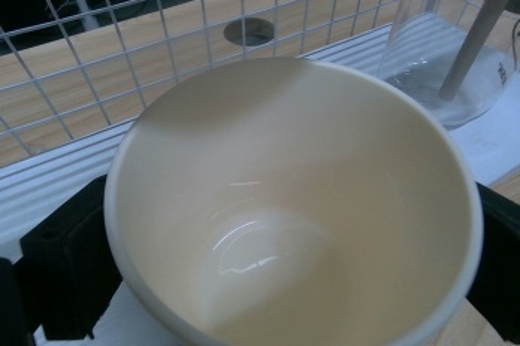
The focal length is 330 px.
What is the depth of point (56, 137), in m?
0.226
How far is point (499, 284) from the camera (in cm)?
6.9
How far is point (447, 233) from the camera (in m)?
0.073
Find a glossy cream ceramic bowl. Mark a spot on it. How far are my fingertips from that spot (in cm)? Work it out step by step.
Where the fingertips would meet: at (274, 188), depth: about 11.4 cm
Glossy cream ceramic bowl: at (296, 205), depth: about 12.2 cm
Ahead = object depth - fingertip depth = 12.2 - 11.4 = 0.8 cm
Right of the fingertips: about 0.9 cm
Down from the fingertips: about 0.7 cm
Distance = sqrt(ahead^2 + right^2 + down^2) = sqrt(0.8^2 + 0.9^2 + 0.7^2) = 1.4 cm
